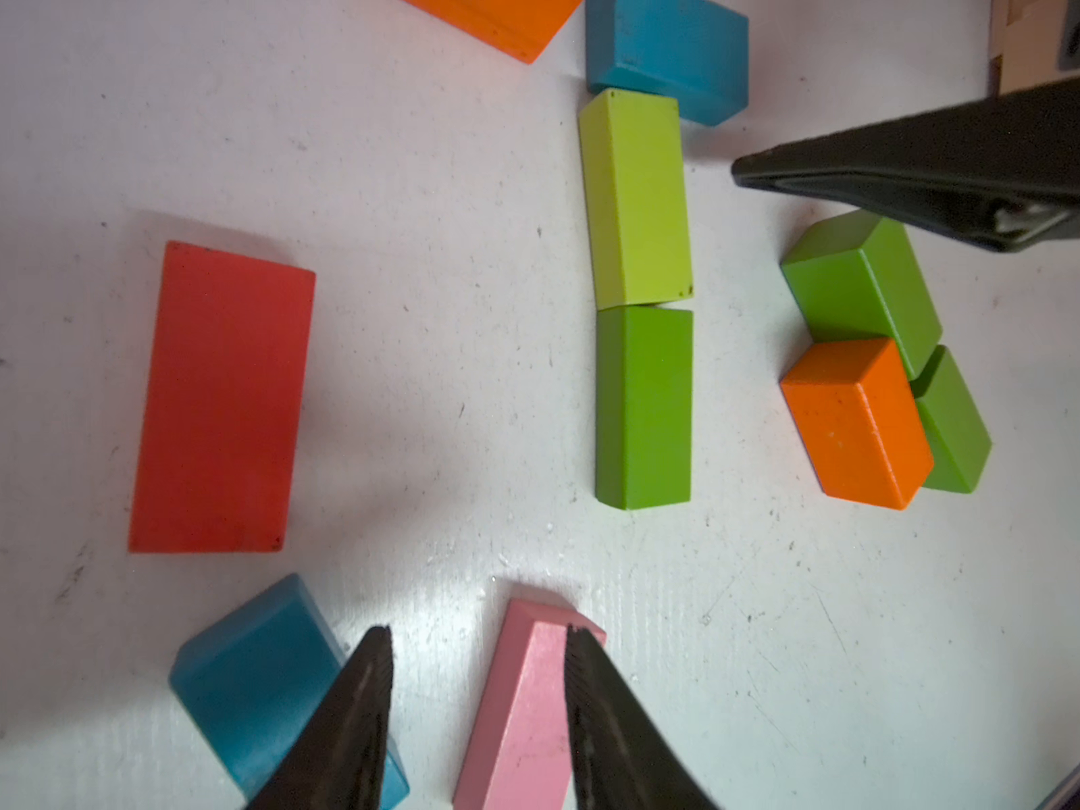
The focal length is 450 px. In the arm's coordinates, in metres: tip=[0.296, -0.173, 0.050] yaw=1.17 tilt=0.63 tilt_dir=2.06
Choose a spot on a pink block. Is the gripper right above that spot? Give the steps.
Pink block: at (525, 700)
Going straight down, the gripper lands at: (418, 586)
Offset right in the image: about 0.028 m
Offset up in the image: about -0.030 m
Image right, in the arm's axes = (cos(yaw), sin(yaw)) = (cos(1.17), sin(1.17)) = (0.390, 0.921)
Image up, in the arm's axes = (-sin(yaw), cos(yaw)) = (-0.921, 0.390)
Move = offset right * image right + offset up * image up = 0.028 * (0.390, 0.921) + (-0.030) * (-0.921, 0.390) = (0.039, 0.014) m
Goal = tip + move = (0.296, -0.173) + (0.039, 0.014) = (0.335, -0.159) m
Length of the move = sqrt(0.039^2 + 0.014^2) = 0.041 m
Lined up (within 0.02 m)? 0.041 >= 0.02, so no
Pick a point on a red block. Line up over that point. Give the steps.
Red block: at (224, 400)
Going straight down, the gripper lands at: (418, 586)
Offset right in the image: about -0.048 m
Offset up in the image: about 0.049 m
Image right, in the arm's axes = (cos(yaw), sin(yaw)) = (cos(1.17), sin(1.17)) = (0.390, 0.921)
Image up, in the arm's axes = (-sin(yaw), cos(yaw)) = (-0.921, 0.390)
Move = offset right * image right + offset up * image up = -0.048 * (0.390, 0.921) + 0.049 * (-0.921, 0.390) = (-0.064, -0.025) m
Goal = tip + move = (0.296, -0.173) + (-0.064, -0.025) = (0.232, -0.198) m
Length of the move = sqrt((-0.064)^2 + (-0.025)^2) = 0.069 m
Lined up before moving (within 0.02 m)? 0.069 >= 0.02, so no
